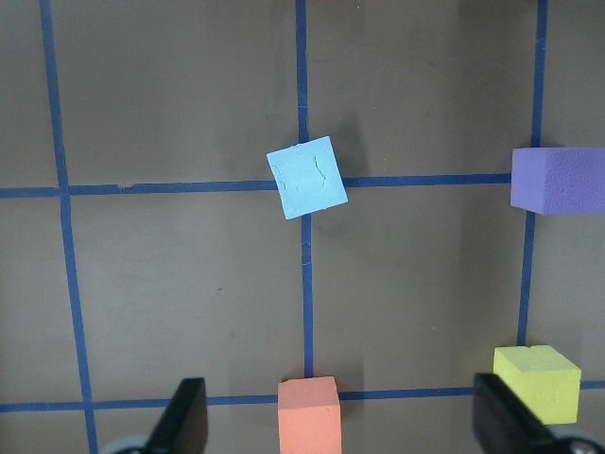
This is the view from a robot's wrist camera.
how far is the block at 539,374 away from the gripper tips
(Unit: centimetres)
~35.5 cm
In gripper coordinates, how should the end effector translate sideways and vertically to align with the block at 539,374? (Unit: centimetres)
right 21.6 cm, down 11.5 cm
